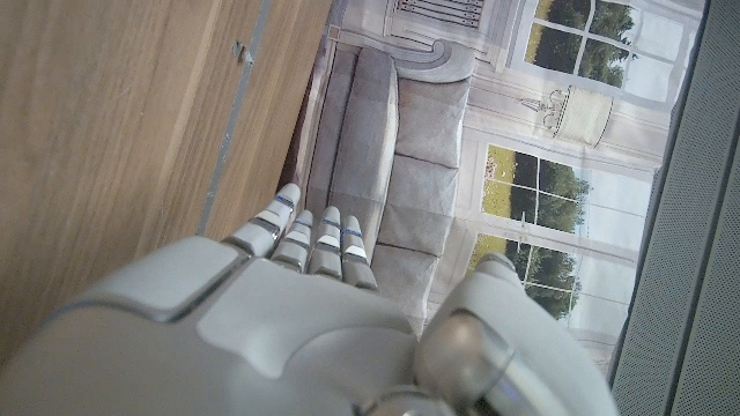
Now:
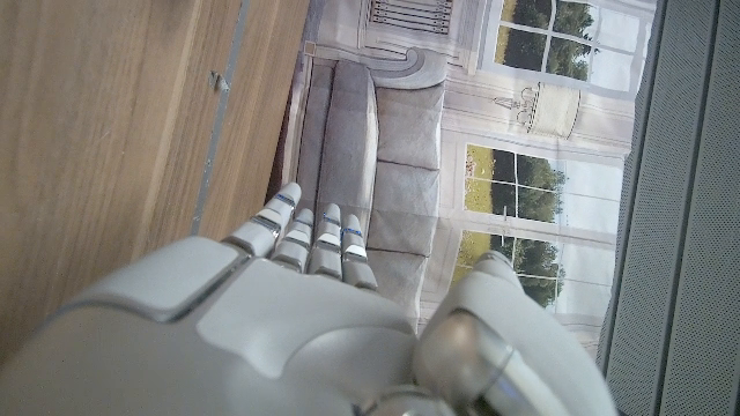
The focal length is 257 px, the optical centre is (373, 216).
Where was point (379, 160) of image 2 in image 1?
[397, 153]
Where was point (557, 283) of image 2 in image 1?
[572, 297]
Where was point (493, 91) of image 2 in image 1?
[520, 92]
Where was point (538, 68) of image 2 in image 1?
[570, 71]
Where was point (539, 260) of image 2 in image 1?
[555, 271]
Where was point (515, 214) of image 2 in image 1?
[533, 221]
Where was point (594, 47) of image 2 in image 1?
[632, 53]
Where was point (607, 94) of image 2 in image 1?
[642, 103]
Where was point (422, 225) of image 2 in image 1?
[436, 224]
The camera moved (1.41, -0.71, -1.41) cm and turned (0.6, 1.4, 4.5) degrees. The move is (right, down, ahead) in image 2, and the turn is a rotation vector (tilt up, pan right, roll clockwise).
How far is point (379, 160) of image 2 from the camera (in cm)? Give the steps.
Same point in image 1: (397, 153)
Lens distortion: small
Corrected for the turn = (397, 153) rotated by (-0.6, -1.4, -4.5) degrees = (386, 155)
Parallax in x = 386 - 379 = 7 px, too small to triangulate
Estimated depth ≈ 56.4 cm
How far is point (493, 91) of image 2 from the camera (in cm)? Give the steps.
Same point in image 1: (520, 92)
Lens distortion: small, but non-square pixels can throw off triangulation
Estimated depth ≈ 61.0 cm
